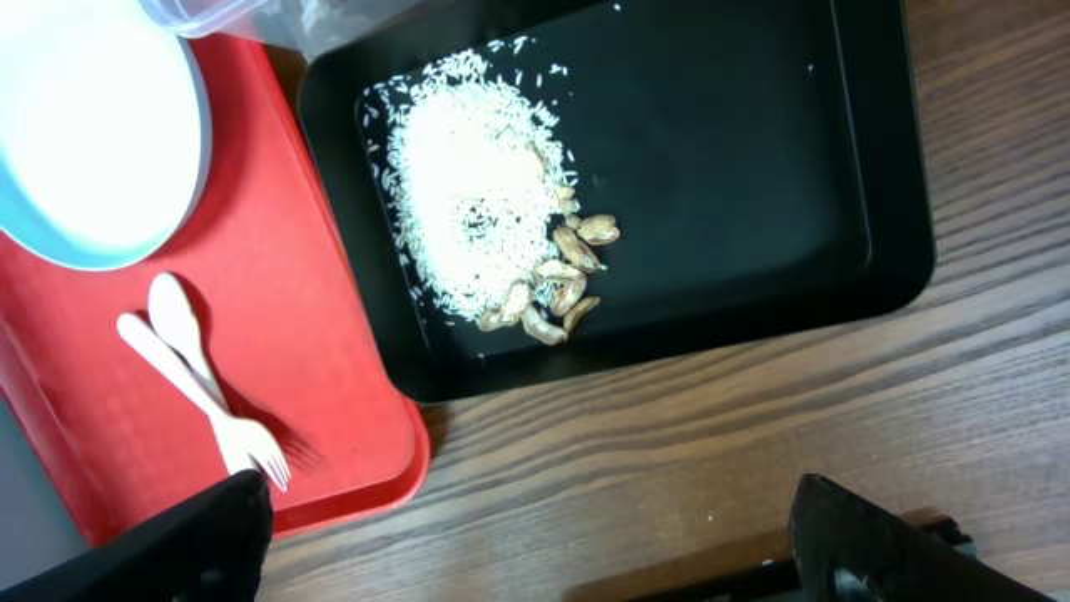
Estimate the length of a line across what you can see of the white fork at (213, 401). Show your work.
Actual size ≈ 15.4 cm
Edges: (122, 315), (290, 474)
Apparent size = sqrt((290 - 122)^2 + (474 - 315)^2) = 231 px
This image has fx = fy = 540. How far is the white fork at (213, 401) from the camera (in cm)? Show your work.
Depth = focal length * actual size / apparent size = 540 * 15.4 / 231 = 36.0 cm
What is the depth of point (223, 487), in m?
0.08
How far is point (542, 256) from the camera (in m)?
0.30
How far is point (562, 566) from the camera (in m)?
0.35
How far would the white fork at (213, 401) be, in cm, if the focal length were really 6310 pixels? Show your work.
Depth = focal length * actual size / apparent size = 6310 * 15.4 / 231 = 420.7 cm
